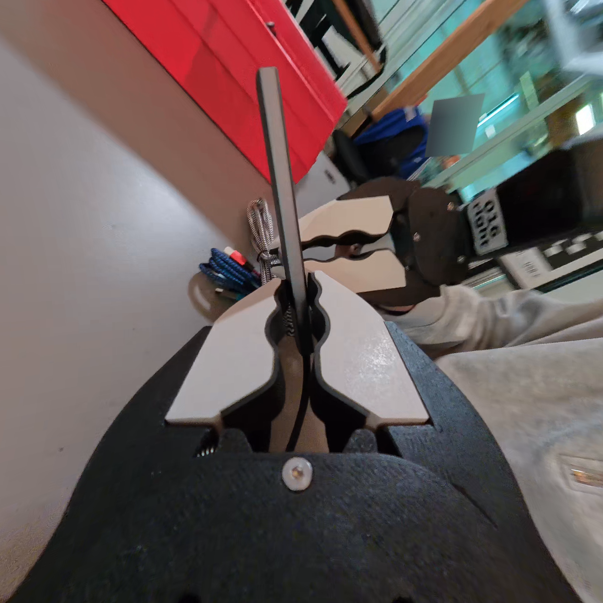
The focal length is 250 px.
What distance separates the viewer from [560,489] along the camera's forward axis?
0.192 m

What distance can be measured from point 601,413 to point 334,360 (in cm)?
28.5

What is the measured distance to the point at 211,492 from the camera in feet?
0.156

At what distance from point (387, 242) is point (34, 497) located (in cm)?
22.7

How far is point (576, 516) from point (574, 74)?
4.630 meters

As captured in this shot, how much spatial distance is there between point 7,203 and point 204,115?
0.746 feet

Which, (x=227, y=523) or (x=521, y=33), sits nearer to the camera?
(x=227, y=523)

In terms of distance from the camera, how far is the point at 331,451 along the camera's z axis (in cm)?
20.4

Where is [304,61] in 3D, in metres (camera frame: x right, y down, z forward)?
(0.004, -0.360, 0.379)

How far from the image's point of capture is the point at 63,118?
16.4cm

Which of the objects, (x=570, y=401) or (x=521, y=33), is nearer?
(x=570, y=401)

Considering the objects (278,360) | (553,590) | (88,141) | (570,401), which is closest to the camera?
(553,590)

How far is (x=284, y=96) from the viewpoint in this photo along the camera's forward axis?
0.824ft

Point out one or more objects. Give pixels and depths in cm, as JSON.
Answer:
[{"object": "table", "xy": [81, 212], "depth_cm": 14.7}, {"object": "thin dark bar", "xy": [280, 182], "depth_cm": 10.4}, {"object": "red box", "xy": [235, 75], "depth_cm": 25.0}]

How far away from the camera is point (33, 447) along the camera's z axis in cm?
9.8

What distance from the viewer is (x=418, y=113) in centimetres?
209.2

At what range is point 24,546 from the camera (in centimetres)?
8.7

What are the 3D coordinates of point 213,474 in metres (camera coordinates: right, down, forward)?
(-0.017, 0.034, 0.050)
